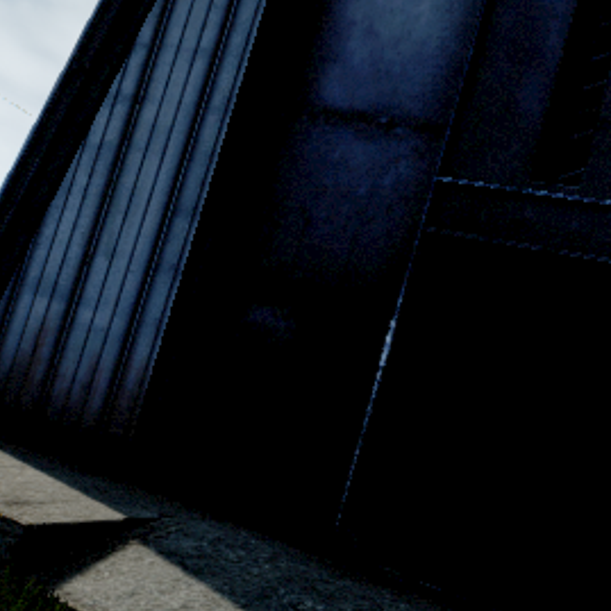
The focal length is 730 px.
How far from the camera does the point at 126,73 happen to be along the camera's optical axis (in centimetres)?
1269

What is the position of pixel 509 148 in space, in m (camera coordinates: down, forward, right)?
(-2.00, 9.25, 2.66)

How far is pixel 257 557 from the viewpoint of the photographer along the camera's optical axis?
8.17 m

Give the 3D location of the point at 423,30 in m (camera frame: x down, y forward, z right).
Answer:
(-4.06, 10.96, 1.81)

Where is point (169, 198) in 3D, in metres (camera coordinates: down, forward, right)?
(-1.63, 11.69, -2.05)

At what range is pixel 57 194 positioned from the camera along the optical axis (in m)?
12.7

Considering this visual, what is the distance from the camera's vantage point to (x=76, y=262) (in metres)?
12.2

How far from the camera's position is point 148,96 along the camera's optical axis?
12.4 m

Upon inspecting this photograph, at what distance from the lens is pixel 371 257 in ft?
34.4

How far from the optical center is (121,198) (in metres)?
12.1

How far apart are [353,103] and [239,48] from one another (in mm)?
2047

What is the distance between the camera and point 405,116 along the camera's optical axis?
1076 centimetres

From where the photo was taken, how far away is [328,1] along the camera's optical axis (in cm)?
1184

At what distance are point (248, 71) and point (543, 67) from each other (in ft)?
14.5
